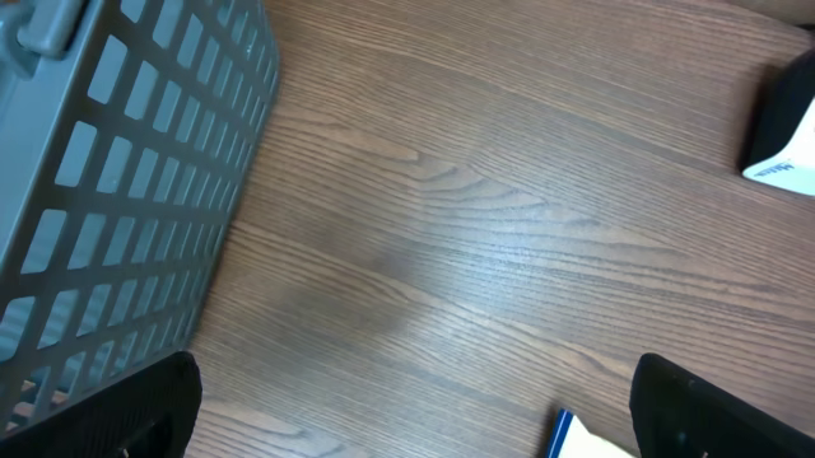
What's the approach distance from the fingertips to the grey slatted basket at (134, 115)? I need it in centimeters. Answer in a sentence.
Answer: The forward distance from the fingertips along the approach axis to the grey slatted basket at (134, 115) is 12.2 centimeters.
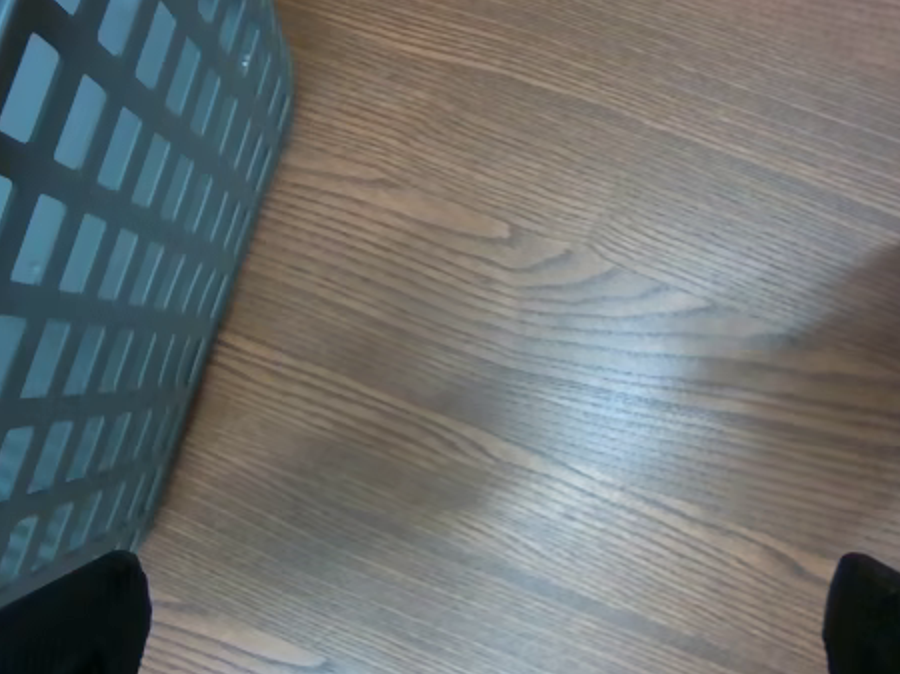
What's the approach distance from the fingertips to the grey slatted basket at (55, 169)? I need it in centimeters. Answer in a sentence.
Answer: The forward distance from the fingertips along the approach axis to the grey slatted basket at (55, 169) is 11.7 centimeters.
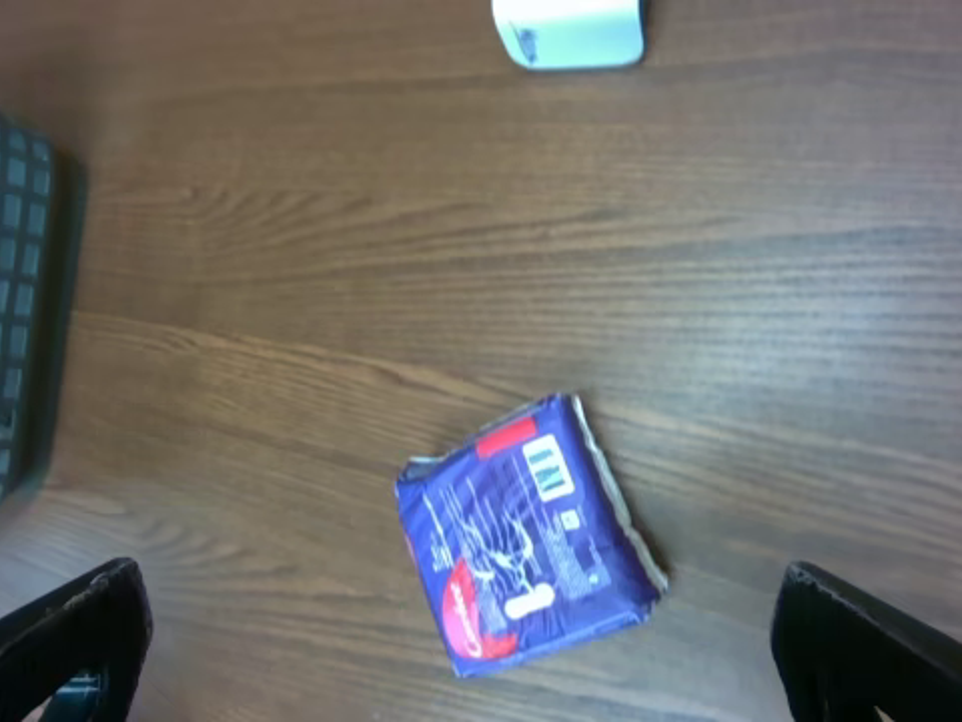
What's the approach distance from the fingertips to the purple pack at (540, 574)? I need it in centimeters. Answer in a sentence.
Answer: The forward distance from the fingertips along the approach axis to the purple pack at (540, 574) is 20.1 centimeters.
